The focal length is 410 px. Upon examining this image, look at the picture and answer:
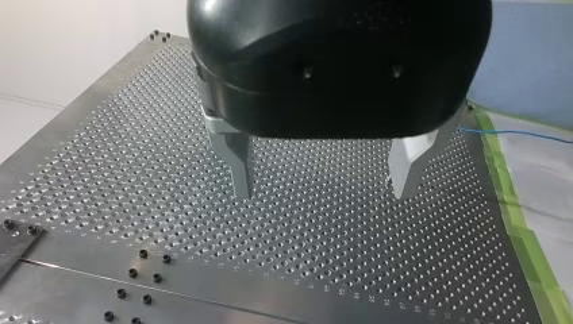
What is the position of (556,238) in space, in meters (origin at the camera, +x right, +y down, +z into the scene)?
(0.445, 0.107, 0.692)

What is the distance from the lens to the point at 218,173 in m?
0.67

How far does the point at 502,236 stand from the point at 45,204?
26.97 inches

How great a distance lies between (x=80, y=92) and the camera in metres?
1.75

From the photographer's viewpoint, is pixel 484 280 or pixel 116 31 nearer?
pixel 484 280

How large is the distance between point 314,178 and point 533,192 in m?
0.43

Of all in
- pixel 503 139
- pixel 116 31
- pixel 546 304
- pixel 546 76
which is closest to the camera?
pixel 546 304

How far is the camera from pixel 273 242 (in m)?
0.57

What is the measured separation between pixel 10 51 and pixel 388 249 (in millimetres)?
1773

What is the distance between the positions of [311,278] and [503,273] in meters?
0.29

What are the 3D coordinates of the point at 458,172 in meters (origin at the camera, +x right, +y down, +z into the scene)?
(0.322, -0.005, 0.791)

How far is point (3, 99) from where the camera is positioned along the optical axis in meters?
1.82

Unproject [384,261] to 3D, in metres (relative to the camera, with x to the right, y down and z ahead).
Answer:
(0.132, 0.123, 0.583)

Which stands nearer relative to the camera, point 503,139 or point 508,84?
point 503,139

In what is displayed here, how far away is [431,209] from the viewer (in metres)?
0.69

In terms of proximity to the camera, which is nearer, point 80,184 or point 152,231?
point 152,231

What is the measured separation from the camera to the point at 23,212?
54.1 cm

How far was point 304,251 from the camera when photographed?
571 mm

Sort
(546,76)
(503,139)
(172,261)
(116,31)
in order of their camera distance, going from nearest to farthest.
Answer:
(172,261) → (503,139) → (546,76) → (116,31)

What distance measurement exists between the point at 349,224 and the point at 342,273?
0.313ft

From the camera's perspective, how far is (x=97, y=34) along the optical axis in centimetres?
156.7

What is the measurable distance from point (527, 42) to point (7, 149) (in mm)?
1884

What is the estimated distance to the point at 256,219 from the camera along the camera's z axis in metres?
0.60
